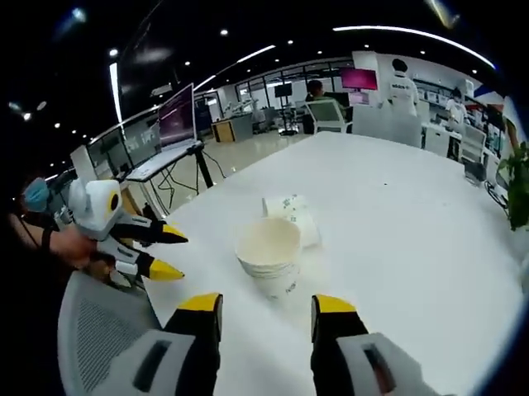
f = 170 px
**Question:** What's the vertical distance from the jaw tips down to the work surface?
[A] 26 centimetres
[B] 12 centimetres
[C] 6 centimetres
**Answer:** B

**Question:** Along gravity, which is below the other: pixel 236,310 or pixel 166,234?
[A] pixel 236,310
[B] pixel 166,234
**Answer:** A

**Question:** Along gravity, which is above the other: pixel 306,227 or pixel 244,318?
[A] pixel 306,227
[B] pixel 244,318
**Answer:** A

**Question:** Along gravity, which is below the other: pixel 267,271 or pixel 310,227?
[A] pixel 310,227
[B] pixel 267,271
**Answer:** A

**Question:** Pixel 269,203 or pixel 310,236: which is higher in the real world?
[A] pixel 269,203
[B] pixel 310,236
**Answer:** A

